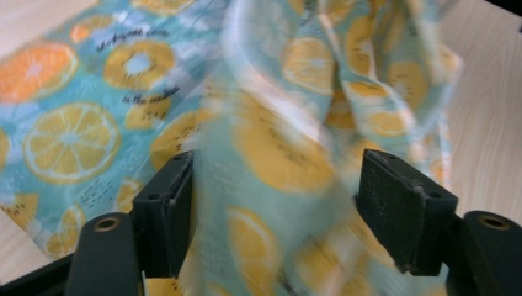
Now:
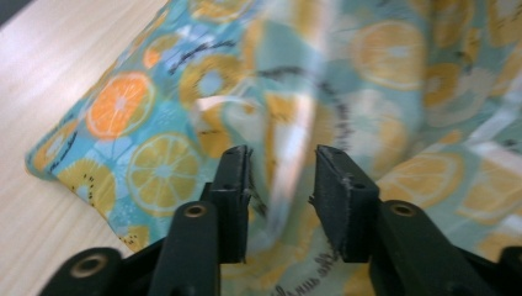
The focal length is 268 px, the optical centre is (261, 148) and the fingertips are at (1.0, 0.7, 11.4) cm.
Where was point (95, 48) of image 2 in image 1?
[18, 20]
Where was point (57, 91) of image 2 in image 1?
out of view
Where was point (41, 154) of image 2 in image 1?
out of view
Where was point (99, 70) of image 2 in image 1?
[20, 40]
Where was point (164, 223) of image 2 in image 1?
[60, 192]
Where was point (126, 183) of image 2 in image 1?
[22, 147]
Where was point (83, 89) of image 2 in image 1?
out of view
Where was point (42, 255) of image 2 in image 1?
out of view
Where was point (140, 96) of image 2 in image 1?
[60, 66]
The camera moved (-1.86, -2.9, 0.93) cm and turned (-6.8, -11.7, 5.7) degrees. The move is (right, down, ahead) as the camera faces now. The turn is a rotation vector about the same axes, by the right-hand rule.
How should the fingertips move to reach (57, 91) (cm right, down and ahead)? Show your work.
Match in image 1: out of view, so can't triangulate
Depth ≈ 26.1 cm
Right of the camera ≈ -20.1 cm
Down from the camera ≈ -5.5 cm
From the fingertips = (right, down, depth) - fingertips = (-20.1, -5.5, 26.1) - (1.0, 0.7, 11.4) = (-21.1, -6.2, 14.7) cm
Would closing now pinch that exact spot? no
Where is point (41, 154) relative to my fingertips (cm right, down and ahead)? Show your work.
Match in image 1: out of view, so can't triangulate
Depth ≈ 19.9 cm
Right of the camera ≈ -16.5 cm
Down from the camera ≈ 0.5 cm
From the fingertips = (right, down, depth) - fingertips = (-16.5, 0.5, 19.9) - (1.0, 0.7, 11.4) = (-17.5, -0.2, 8.5) cm
Would closing now pinch that exact spot? no
